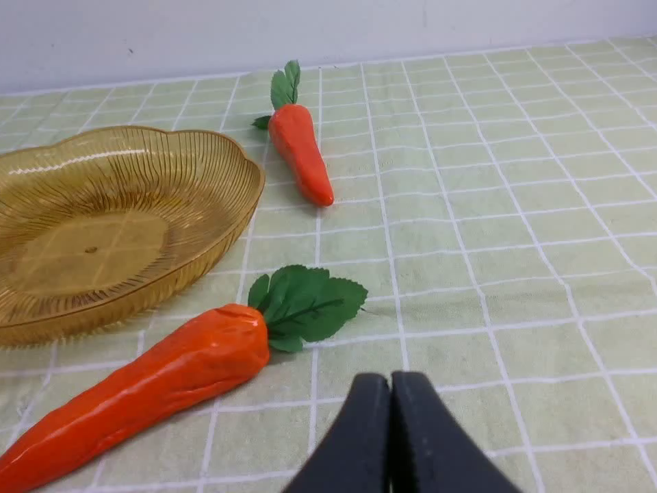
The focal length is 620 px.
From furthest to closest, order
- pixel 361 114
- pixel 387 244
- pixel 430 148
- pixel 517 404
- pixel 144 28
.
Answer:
pixel 144 28 → pixel 361 114 → pixel 430 148 → pixel 387 244 → pixel 517 404

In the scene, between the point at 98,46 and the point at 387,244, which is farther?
the point at 98,46

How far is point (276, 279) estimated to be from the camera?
340 mm

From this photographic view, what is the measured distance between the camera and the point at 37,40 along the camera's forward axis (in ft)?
2.405

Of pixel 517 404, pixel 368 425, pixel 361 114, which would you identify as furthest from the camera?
pixel 361 114

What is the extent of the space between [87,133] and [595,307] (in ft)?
1.315

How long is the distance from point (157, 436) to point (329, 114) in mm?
392

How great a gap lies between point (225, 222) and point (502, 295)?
0.643 ft

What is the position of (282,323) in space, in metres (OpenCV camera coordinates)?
(-0.024, 0.041, 0.328)

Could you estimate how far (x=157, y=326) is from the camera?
0.365 meters

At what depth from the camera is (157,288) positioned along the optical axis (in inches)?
13.68

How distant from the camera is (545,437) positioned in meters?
0.268

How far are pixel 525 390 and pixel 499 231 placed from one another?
14.2cm

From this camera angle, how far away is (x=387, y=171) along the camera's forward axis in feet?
1.629

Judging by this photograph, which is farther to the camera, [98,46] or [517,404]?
[98,46]

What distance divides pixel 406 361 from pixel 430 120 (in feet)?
1.033

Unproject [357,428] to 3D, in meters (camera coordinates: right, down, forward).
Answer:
(0.004, 0.027, 0.092)

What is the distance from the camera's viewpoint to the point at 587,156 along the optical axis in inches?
18.91

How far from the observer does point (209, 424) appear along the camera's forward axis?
0.299 metres

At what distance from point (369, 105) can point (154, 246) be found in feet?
0.916

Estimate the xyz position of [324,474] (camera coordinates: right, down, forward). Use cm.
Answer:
(0.0, 3.0, 8.0)

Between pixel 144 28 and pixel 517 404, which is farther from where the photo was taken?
pixel 144 28

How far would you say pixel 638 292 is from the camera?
340mm
